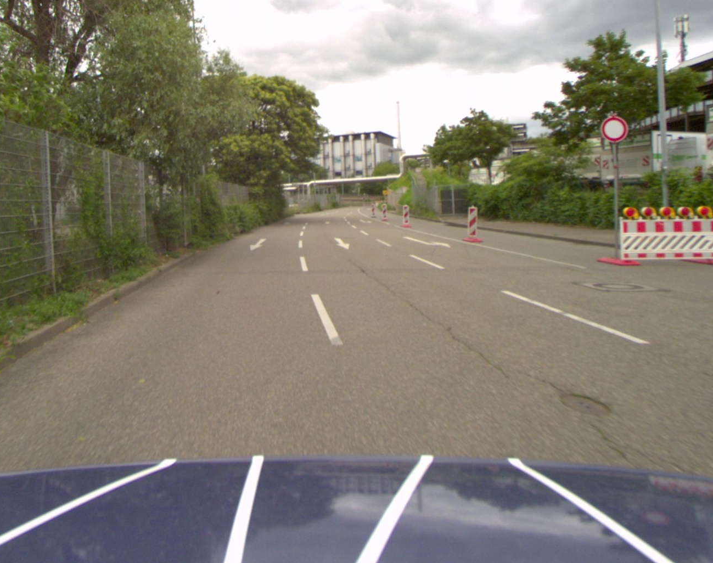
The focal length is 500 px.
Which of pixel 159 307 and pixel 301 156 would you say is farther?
pixel 301 156

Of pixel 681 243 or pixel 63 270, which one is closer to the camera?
pixel 63 270

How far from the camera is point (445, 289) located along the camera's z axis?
9082 millimetres

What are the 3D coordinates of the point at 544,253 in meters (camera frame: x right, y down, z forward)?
(4.83, -0.84, 14.82)

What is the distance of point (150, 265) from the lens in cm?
1157

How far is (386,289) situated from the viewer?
907cm

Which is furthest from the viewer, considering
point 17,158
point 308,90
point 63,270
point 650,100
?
point 308,90

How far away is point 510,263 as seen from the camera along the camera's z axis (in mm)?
12784

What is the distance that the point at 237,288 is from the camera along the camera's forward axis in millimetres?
9637

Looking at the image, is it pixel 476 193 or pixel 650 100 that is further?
pixel 476 193

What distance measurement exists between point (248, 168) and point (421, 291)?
1080 inches

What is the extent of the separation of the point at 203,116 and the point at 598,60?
1788 cm

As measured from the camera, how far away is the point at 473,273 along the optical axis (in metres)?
11.2

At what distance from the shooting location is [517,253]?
1488cm

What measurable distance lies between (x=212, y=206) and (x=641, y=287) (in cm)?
1501

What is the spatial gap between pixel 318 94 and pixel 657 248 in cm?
2635

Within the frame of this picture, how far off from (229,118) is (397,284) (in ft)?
23.3

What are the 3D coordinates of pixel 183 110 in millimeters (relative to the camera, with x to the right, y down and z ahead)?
(-4472, -4333, 11748)

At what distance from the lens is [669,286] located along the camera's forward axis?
9.89 meters

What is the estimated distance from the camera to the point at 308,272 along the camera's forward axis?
10966mm

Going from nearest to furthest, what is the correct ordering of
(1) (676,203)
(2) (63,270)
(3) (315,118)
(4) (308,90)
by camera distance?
(2) (63,270), (1) (676,203), (4) (308,90), (3) (315,118)

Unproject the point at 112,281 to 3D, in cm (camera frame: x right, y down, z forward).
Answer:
(-469, 5, 891)

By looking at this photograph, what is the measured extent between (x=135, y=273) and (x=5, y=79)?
4.63m
